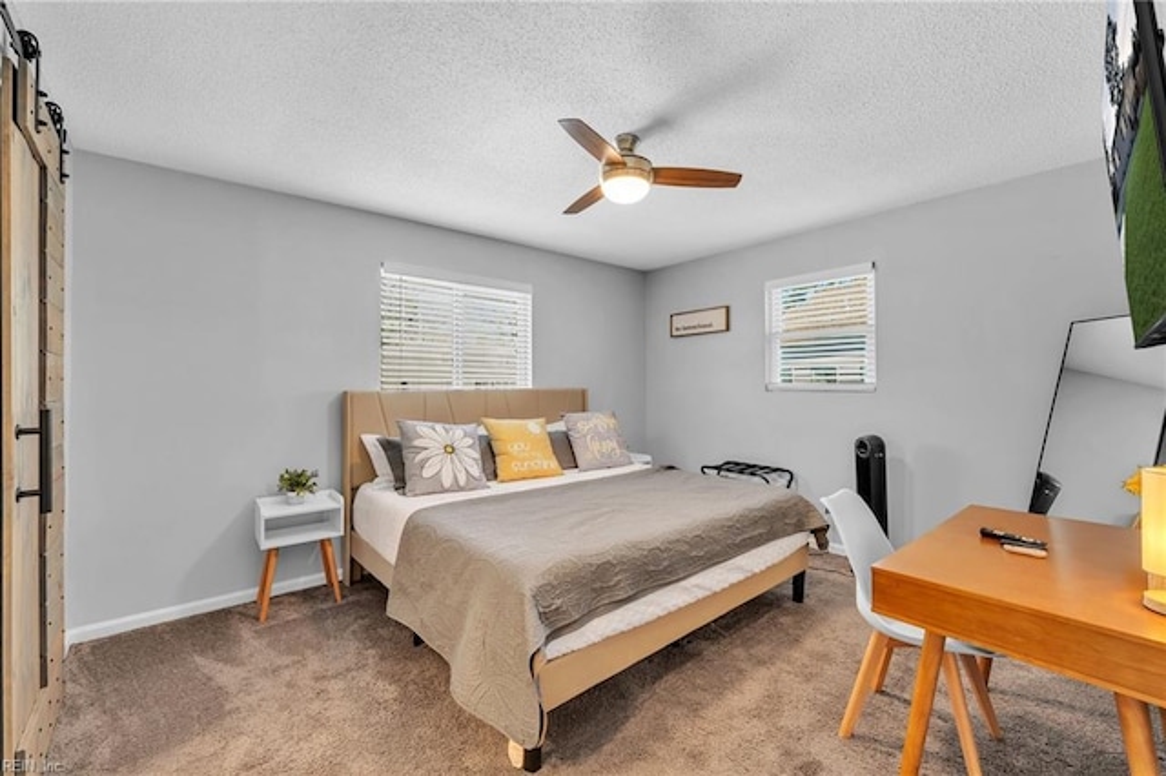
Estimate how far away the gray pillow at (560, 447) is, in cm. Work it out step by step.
Opposite edges: (556, 428), (568, 469)
Real size across the view ≈ 32.1 cm
Size in pixels = √((568 − 556)² + (469 − 428)²) = 43 px
Focal length ≈ 510 px
Depth = focal length × real size / size in pixels = 510 × 32.1 / 43 = 380.7 cm
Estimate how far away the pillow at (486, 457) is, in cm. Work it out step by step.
Opposite edges: (484, 434), (491, 481)
Real size across the view ≈ 31.5 cm
Size in pixels = √((491 − 484)² + (481 − 434)²) = 48 px
Depth = focal length × real size / size in pixels = 510 × 31.5 / 48 = 334.7 cm
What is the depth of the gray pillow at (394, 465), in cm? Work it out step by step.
Opposite edges: (383, 437), (402, 490)
Real size across the view ≈ 34.5 cm
Size in pixels = √((402 − 383)² + (490 − 437)²) = 56 px
Depth = focal length × real size / size in pixels = 510 × 34.5 / 56 = 314.2 cm
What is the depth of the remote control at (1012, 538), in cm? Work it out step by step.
Opposite edges: (978, 532), (1047, 547)
Real size across the view ≈ 21.4 cm
Size in pixels = √((1047 − 978)² + (547 − 532)²) = 71 px
Depth = focal length × real size / size in pixels = 510 × 21.4 / 71 = 153.7 cm
